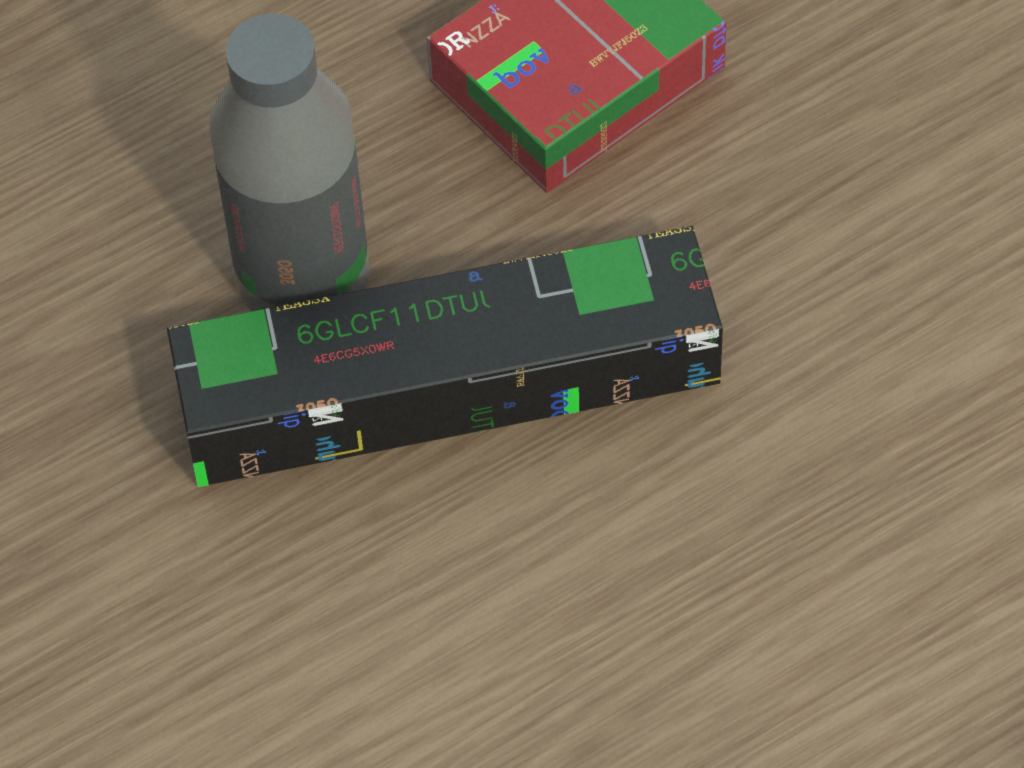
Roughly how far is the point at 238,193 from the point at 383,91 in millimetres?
138

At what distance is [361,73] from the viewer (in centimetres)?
132.5

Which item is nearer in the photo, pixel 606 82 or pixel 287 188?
pixel 287 188

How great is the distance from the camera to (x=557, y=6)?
1.302 meters

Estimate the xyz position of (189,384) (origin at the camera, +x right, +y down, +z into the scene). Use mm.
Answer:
(-113, 0, 1208)

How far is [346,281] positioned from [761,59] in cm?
19.3

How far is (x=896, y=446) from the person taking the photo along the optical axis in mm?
1232

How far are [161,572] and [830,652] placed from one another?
237 mm

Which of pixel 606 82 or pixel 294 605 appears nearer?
pixel 294 605

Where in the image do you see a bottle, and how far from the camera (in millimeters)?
(287, 169), 1181 millimeters

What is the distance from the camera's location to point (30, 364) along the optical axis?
1.260 meters

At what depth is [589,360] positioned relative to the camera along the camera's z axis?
3.983ft

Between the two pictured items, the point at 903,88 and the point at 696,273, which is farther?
the point at 903,88

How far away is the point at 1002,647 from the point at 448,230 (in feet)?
0.861

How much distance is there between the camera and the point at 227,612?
1.205 meters

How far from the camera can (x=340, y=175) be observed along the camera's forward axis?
1.199 metres

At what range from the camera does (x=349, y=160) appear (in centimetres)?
120.2

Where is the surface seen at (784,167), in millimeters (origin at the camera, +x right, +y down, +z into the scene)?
(103, -82, 1297)
